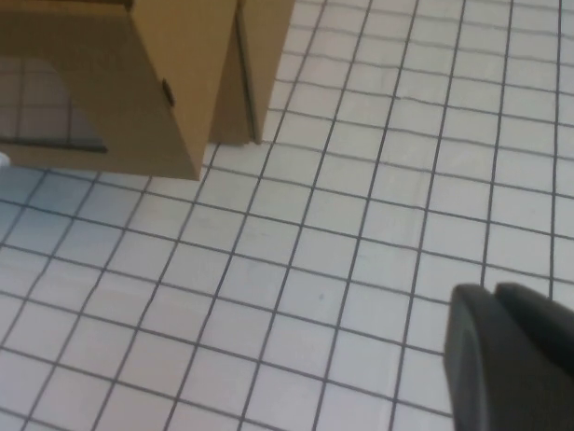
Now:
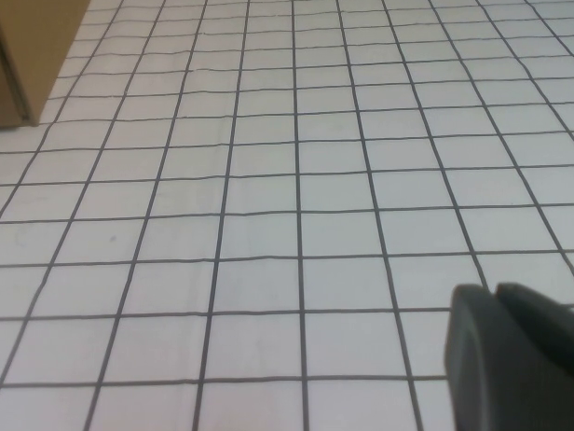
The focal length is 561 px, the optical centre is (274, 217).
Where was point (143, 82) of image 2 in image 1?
[352, 104]
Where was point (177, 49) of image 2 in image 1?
[386, 61]
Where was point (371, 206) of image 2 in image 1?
hidden
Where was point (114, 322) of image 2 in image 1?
[321, 385]
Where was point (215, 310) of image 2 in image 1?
[400, 397]
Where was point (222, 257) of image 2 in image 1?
[408, 343]
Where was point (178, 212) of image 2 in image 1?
[375, 281]
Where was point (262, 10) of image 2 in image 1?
[478, 14]
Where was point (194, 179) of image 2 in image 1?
[390, 246]
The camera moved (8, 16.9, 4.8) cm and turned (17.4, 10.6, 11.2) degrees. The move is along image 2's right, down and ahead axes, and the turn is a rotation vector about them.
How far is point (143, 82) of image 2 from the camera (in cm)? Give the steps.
Same point in image 1: (352, 104)
Lens distortion: small
With the camera's turn undone = (352, 104) rotated by (-17.4, -10.6, -11.2) degrees = (241, 273)
Parallax in y = 273 − 82 = 191 px
Pixels from centre = 273 − 217 = 56 px
Depth = (focal length × move down − pixels from centre × move ahead) ÷ parallax = (561 × 16.9 − 56 × 4.8) ÷ 191 = (9480.9 − 268.8) ÷ 191 = 9212.1 ÷ 191 = 48.2 cm
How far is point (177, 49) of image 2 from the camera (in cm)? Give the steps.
Same point in image 1: (386, 61)
Lens distortion: small
With the camera's turn undone = (386, 61) rotated by (-17.4, -10.6, -11.2) degrees = (264, 228)
Parallax in y = 228 − 49 = 179 px
Pixels from centre = 228 − 217 = 11 px
Depth = (focal length × move down − pixels from centre × move ahead) ÷ parallax = (561 × 16.9 − 11 × 4.8) ÷ 179 = (9480.9 − 52.8) ÷ 179 = 9428.1 ÷ 179 = 52.7 cm
